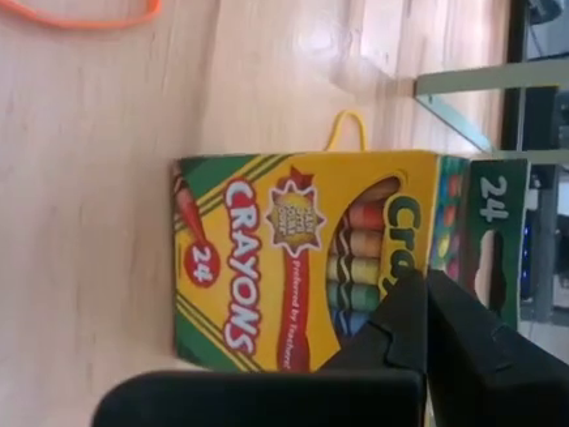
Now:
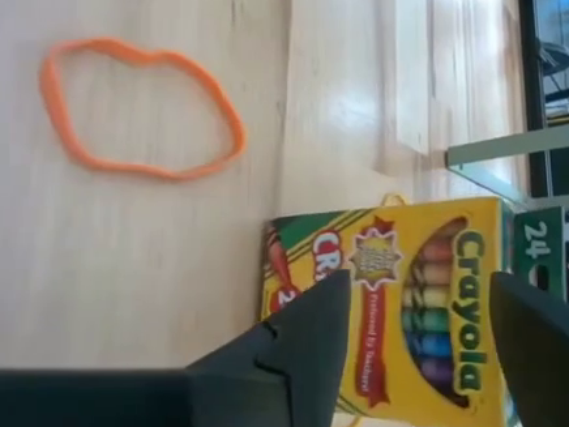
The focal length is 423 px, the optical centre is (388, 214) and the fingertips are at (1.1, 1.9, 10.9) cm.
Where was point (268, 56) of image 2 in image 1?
out of view
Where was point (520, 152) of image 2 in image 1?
[496, 86]
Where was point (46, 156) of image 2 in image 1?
out of view
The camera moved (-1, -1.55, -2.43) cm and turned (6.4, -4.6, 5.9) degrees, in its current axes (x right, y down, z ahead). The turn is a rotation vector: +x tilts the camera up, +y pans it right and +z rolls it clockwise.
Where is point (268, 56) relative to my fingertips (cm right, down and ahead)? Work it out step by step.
In image 1: out of view, so can't triangulate
Depth ≈ 19.5 cm
Right of the camera = (x − centre x) × depth ÷ focal length = (268 − 388) × 19.5 ÷ 423 = -5.5 cm
Down from the camera = (y − centre y) × depth ÷ focal length = (56 − 214) × 19.5 ÷ 423 = -7.3 cm
From the fingertips = (right, down, depth) − fingertips = (-5.5, -7.3, 19.5) − (1.1, 1.9, 10.9) = (-6.6, -9.2, 8.6) cm
Would closing now pinch that exact spot? no
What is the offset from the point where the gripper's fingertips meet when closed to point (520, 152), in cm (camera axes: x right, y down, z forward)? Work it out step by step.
In image 1: (496, 86)
Lens distortion: small
Corrected for the turn = (496, 86) rotated by (-6.4, 4.6, -5.9) degrees = (518, 122)
Disparity in y = 122 − 152 = -30 px
Pixels from centre = 122 − 214 = -92 px
Depth = (focal length × move down − pixels from centre × move ahead) ÷ disparity = (423 × (-1.55) − (-92) × (-2.43)) ÷ (-30) = (-655.65 − 223.56) ÷ (-30) = -879.21 ÷ (-30) = 29.3 cm
Right of the camera = (x − centre x) × depth ÷ focal length = (520 − 388) × 29.3 ÷ 423 = 9.1 cm
Down from the camera = (y − centre y) × depth ÷ focal length = (152 − 214) × 29.3 ÷ 423 = -4.3 cm
From the fingertips = (right, down, depth) − fingertips = (9.1, -4.3, 29.3) − (1.1, 1.9, 10.9) = (8.0, -6.2, 18.4) cm
Would closing now pinch that exact spot? no
